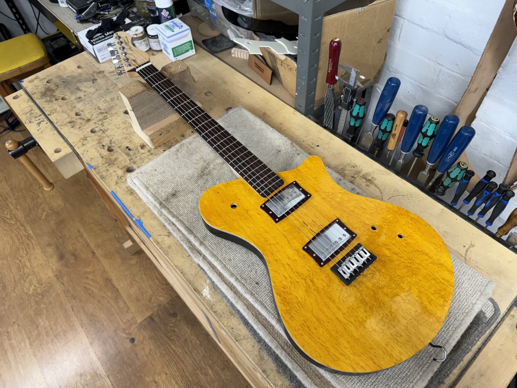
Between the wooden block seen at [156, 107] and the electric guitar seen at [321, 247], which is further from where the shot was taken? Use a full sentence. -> Of the two, the electric guitar seen at [321, 247] and the wooden block seen at [156, 107], the farther is the wooden block.
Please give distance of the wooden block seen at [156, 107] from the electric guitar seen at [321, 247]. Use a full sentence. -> The direct distance between the wooden block seen at [156, 107] and the electric guitar seen at [321, 247] works out to 57.6 cm.
